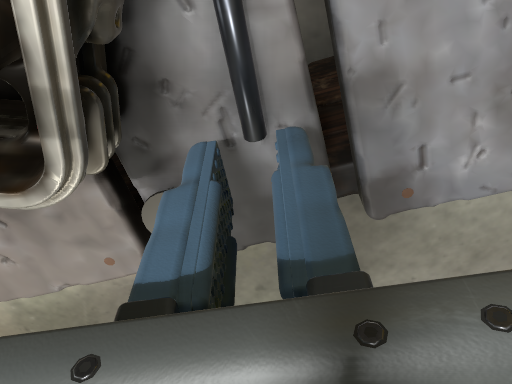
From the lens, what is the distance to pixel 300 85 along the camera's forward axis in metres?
0.163

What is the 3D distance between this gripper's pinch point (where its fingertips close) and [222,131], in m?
0.030

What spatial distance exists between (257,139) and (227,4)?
51 millimetres

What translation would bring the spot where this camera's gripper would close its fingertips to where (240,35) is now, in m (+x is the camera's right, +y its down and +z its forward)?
(-0.004, -0.045, -0.010)

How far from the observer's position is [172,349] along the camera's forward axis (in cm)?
6.3

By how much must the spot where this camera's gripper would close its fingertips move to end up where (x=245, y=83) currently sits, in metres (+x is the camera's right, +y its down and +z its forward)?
(-0.003, -0.031, -0.001)

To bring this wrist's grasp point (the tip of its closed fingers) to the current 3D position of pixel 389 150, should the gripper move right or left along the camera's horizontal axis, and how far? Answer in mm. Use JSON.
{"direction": "right", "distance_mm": 59}

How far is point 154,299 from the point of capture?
0.277 ft

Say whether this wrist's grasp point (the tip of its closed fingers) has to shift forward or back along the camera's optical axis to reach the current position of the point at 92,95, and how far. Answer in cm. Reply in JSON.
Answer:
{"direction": "back", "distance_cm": 1.9}

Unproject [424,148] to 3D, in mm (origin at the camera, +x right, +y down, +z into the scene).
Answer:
(73, -19, 180)

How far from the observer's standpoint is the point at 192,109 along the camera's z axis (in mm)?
168

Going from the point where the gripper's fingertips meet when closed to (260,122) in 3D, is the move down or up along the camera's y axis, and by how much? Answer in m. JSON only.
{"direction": "up", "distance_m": 0.018}

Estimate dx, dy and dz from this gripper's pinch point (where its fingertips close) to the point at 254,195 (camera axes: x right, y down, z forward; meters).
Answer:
(0.000, 0.011, 0.039)

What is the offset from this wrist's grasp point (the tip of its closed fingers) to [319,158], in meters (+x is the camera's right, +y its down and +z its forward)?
(0.029, -0.006, 0.028)

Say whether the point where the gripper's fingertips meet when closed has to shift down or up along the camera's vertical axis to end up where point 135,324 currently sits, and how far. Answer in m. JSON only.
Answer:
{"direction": "down", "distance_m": 0.031}

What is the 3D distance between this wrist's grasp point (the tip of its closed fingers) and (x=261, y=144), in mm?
27

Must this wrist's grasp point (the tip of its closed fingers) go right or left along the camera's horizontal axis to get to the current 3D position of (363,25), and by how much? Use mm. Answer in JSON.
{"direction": "right", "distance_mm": 40}

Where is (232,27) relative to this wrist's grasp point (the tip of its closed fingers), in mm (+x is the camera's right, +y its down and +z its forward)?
(-7, -47, -12)
